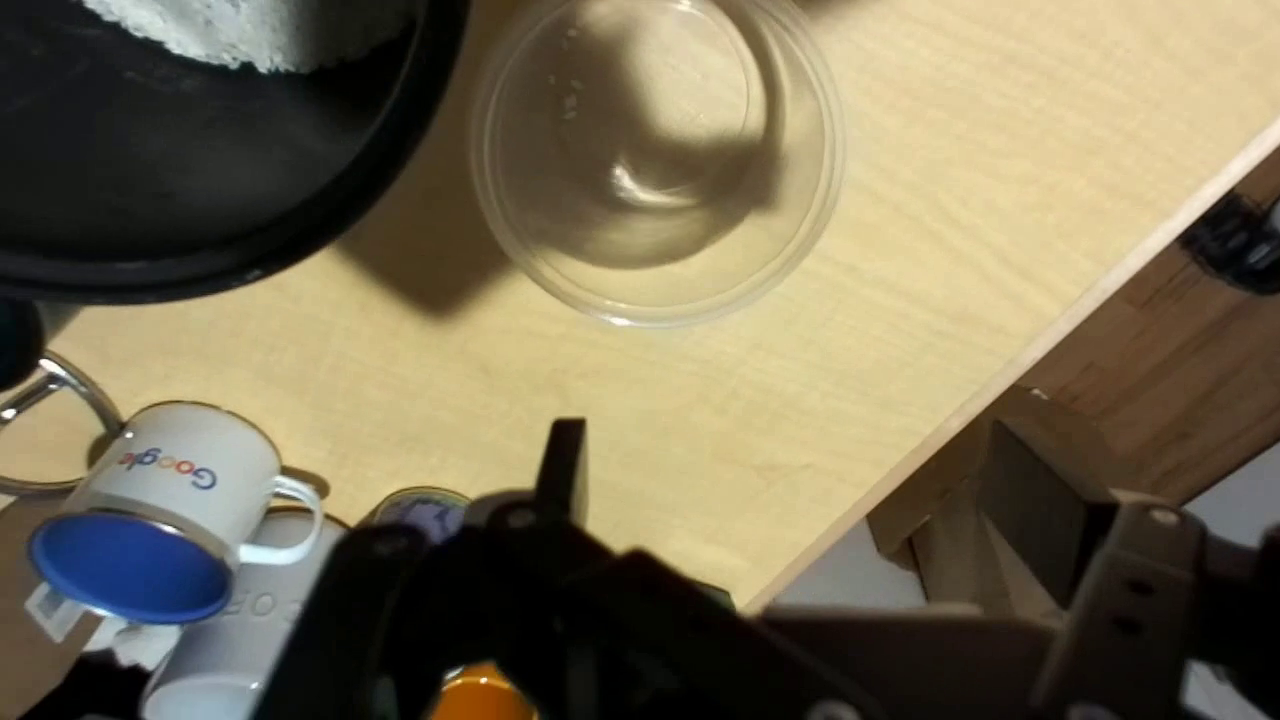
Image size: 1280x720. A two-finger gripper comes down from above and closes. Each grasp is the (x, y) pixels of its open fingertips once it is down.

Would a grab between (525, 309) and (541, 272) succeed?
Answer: No

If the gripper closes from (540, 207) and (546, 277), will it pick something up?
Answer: No

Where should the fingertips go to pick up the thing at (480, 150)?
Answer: [[510, 280], [587, 214]]

